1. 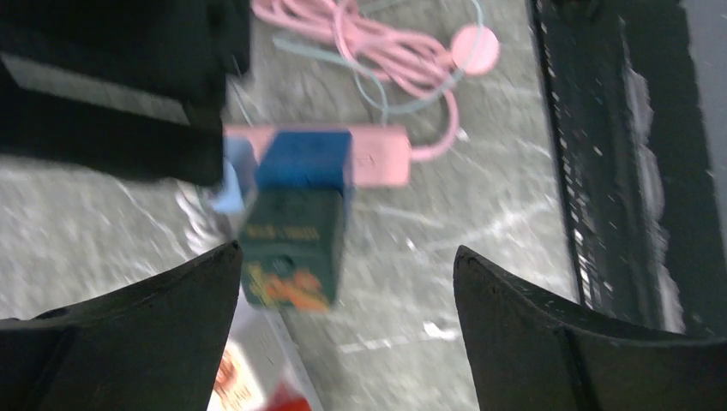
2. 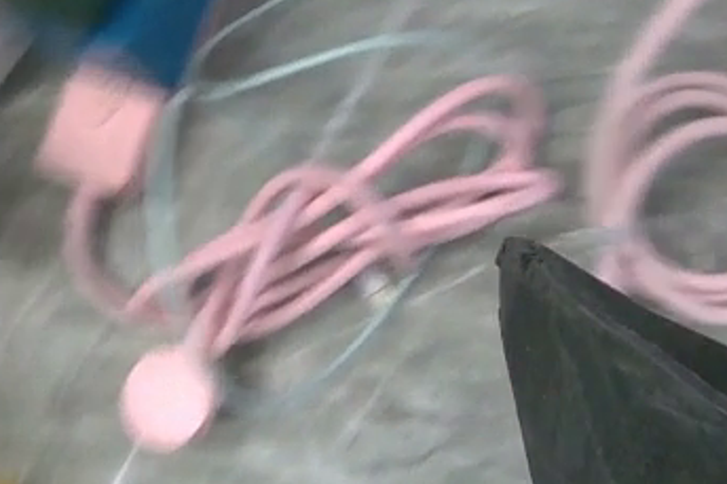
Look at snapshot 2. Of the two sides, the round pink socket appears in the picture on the left.
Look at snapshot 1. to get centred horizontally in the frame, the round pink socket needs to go left.
